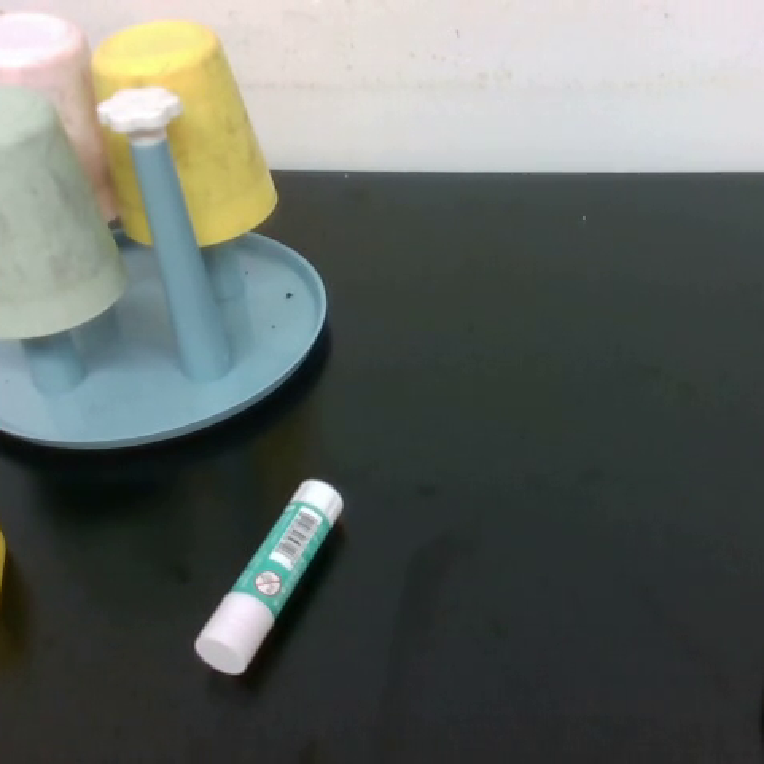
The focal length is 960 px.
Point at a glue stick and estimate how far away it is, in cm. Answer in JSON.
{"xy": [231, 637], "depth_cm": 32.9}
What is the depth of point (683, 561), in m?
0.377
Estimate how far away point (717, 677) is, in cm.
33.9
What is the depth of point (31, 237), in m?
0.367
